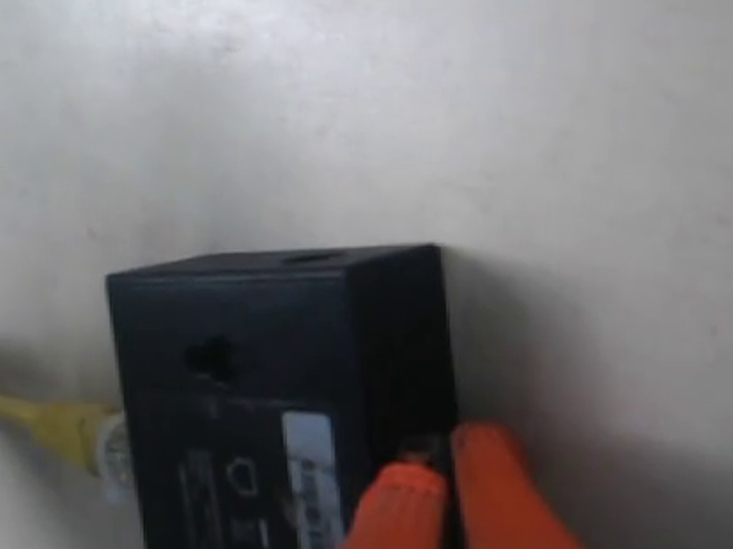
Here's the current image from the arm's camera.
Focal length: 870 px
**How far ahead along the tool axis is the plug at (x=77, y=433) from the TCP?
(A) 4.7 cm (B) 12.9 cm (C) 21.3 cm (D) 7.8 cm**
(A) 4.7 cm

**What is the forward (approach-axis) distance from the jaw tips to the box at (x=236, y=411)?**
0.7 cm

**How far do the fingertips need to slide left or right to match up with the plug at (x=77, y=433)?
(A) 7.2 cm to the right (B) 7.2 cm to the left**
(B) 7.2 cm to the left

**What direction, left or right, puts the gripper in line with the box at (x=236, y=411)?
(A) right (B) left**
(B) left

